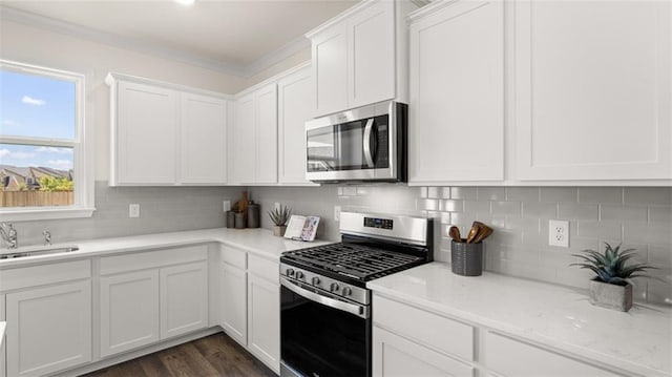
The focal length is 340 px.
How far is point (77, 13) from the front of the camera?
264cm

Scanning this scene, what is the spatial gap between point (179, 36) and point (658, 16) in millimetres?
3237

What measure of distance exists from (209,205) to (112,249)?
1.25 m

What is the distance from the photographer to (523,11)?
1.42m

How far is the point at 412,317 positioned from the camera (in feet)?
4.83

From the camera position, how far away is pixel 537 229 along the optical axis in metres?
1.67

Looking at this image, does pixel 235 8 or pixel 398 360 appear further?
pixel 235 8

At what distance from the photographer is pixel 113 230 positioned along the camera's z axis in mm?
3070

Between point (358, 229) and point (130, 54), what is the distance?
269 centimetres

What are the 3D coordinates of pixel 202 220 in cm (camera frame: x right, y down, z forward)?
(-144, 34, 363)

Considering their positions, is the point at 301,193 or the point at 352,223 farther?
the point at 301,193

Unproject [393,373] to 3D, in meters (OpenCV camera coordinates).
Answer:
(0.26, 0.85, 1.56)

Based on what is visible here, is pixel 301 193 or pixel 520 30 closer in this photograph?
pixel 520 30

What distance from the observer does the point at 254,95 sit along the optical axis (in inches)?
126

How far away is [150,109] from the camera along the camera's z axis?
299cm

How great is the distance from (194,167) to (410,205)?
2.14m

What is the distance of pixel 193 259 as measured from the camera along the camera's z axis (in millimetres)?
2912

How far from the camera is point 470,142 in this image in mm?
1610

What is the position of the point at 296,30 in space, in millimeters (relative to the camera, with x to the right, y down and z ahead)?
(-346, -1383, 2969)

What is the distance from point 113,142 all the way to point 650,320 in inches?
138

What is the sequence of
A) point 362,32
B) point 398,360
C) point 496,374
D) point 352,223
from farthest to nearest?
point 352,223 > point 362,32 > point 398,360 > point 496,374

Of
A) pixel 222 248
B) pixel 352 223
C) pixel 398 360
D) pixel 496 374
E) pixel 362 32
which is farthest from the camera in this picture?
pixel 222 248

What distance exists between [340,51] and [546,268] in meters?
1.68
